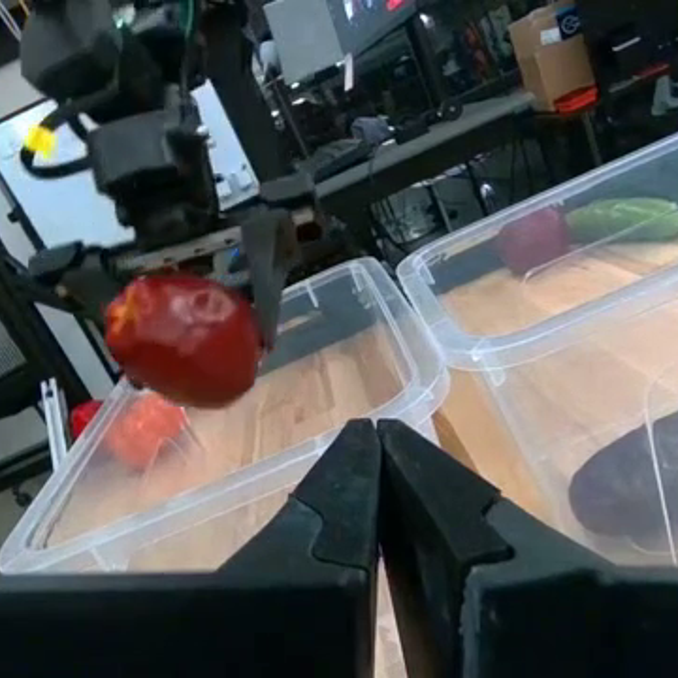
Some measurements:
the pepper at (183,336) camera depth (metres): 0.324
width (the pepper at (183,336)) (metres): 0.086
